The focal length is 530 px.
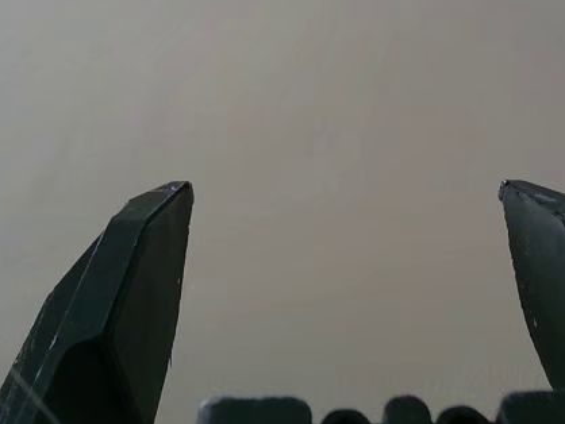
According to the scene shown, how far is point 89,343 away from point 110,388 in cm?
1.1

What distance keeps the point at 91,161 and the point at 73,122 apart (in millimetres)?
50

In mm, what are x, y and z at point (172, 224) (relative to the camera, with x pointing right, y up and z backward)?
(-22, -2, -109)

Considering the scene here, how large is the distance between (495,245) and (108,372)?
0.624 feet

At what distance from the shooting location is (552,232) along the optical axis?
9.9 centimetres

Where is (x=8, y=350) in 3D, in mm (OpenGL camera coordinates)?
(-107, -54, -217)

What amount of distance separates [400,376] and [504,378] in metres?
0.04

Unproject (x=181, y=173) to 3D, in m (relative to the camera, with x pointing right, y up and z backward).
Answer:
(-0.055, 0.021, -0.293)

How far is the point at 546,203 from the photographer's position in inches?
4.11

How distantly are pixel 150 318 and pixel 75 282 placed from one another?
1.6 centimetres

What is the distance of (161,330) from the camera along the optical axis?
0.10 metres

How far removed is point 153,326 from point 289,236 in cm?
15.5

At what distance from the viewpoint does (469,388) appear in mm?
182

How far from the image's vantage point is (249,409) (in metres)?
0.06

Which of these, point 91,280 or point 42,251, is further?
point 42,251

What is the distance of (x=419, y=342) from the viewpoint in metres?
0.20

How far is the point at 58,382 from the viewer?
0.239 ft

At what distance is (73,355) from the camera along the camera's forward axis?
7.6 cm

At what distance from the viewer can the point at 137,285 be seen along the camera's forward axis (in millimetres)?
89
